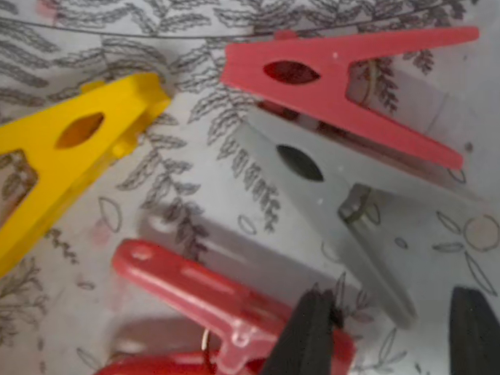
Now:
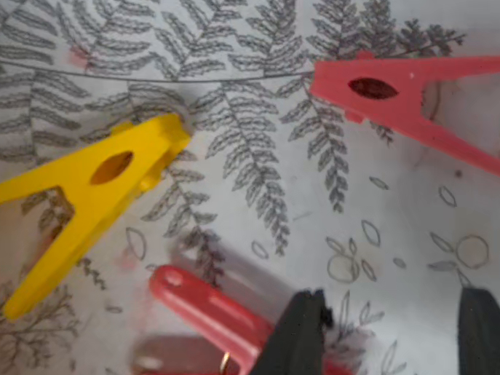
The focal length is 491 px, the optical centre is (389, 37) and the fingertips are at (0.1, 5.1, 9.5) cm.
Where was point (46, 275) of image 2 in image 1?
[9, 247]
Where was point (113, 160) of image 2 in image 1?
[83, 122]
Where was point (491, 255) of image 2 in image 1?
out of view
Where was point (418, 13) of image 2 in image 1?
out of view
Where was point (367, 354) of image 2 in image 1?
[363, 341]
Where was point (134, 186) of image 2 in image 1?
[106, 152]
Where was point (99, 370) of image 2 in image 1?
[69, 350]
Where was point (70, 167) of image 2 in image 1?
[34, 129]
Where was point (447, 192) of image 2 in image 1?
[456, 168]
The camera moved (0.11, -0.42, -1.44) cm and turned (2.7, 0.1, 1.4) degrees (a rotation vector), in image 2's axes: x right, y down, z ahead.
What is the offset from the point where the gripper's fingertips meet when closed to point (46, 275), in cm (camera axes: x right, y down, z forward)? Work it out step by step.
Same point in image 1: (9, 247)
Lens distortion: small
With the camera's turn undone = (9, 247) rotated by (-2.7, -0.1, -1.4) degrees = (5, 285)
Parallax in x = 5 − 46 = -41 px
Pixels from centre = 5 − 389 = -384 px
Depth = (focal length × move right − pixels from centre × move ahead) ÷ parallax = (491 × 0.11 − (-384) × (-1.44)) ÷ (-41) = (54.01 − 552.96) ÷ (-41) = -498.95 ÷ (-41) = 12.2 cm
Right of the camera ≈ -8.5 cm
Down from the camera ≈ 5.5 cm
Offset = (right, down, depth) − fingertips = (-8.5, 5.5, 12.2) − (0.1, 5.1, 9.5) = (-8.6, 0.4, 2.7) cm
If I closed now, would that point be between the fingertips? no
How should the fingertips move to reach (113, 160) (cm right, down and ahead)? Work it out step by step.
Same point in image 1: (83, 122)
Lens distortion: small
With the camera's turn undone = (83, 122) rotated by (-2.7, -0.1, -1.4) degrees = (81, 154)
Parallax in x = 81 − 113 = -32 px
Pixels from centre = 81 − 389 = -308 px
Depth = (focal length × move right − pixels from centre × move ahead) ÷ parallax = (491 × 0.11 − (-308) × (-1.44)) ÷ (-32) = (54.01 − 443.52) ÷ (-32) = -389.51 ÷ (-32) = 12.2 cm
Right of the camera ≈ -6.9 cm
Down from the camera ≈ 2.8 cm
Offset = (right, down, depth) − fingertips = (-6.9, 2.8, 12.2) − (0.1, 5.1, 9.5) = (-7.0, -2.3, 2.7) cm
If I closed now, would that point be between the fingertips? no
